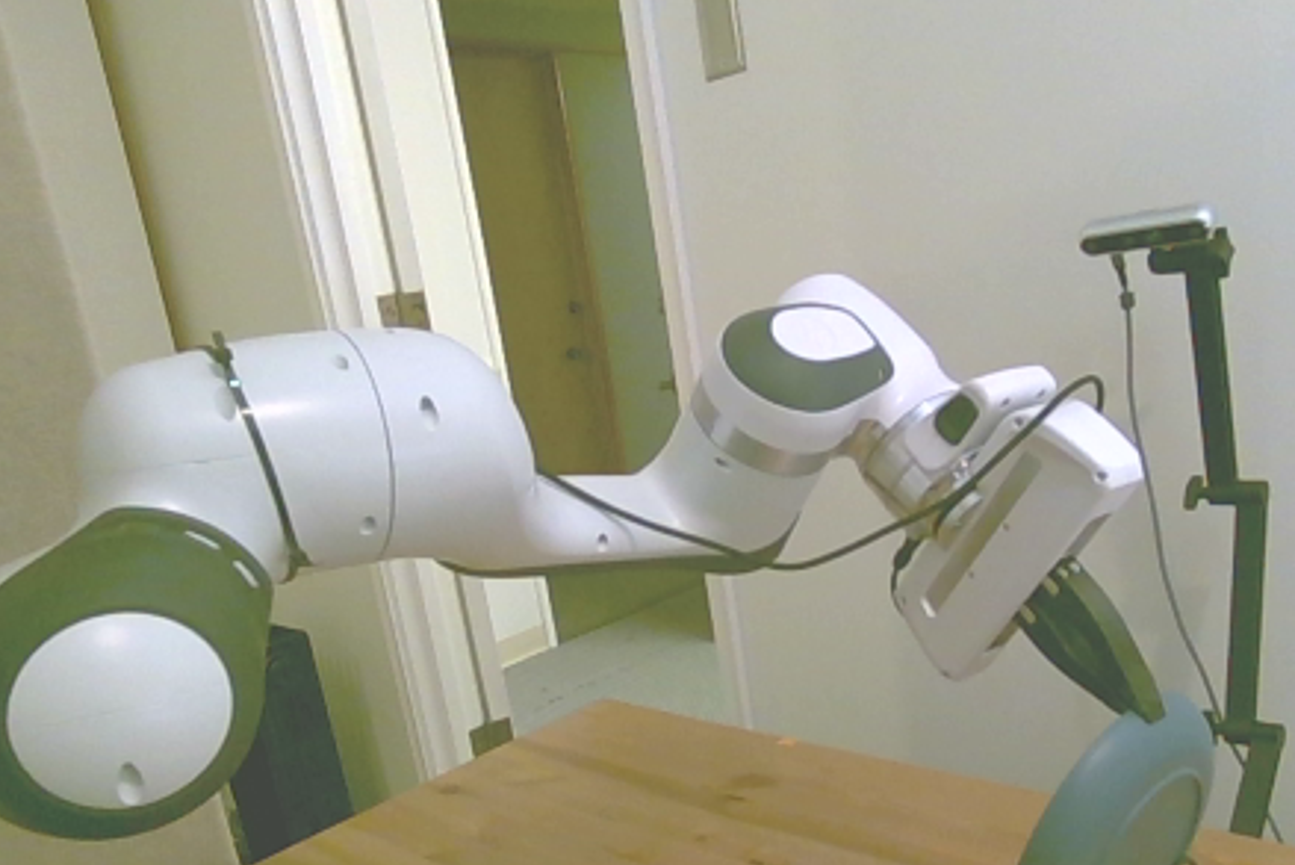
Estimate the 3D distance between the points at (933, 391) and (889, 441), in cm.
4.1
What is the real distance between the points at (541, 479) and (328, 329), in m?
0.164
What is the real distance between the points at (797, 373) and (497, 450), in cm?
18.1
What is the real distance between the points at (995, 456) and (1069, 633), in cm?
11.1
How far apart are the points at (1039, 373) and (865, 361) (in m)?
0.100
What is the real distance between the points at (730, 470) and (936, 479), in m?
0.121
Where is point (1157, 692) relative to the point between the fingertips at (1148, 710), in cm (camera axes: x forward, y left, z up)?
-0.2, -0.4, 1.0
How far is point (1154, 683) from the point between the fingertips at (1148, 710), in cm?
1.5
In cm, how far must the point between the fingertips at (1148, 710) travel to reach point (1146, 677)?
1.8
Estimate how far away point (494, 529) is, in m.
0.585
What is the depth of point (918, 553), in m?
0.735
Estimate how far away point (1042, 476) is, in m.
0.642
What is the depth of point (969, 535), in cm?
70.0
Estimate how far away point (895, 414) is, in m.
0.695
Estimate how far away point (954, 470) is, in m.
0.683
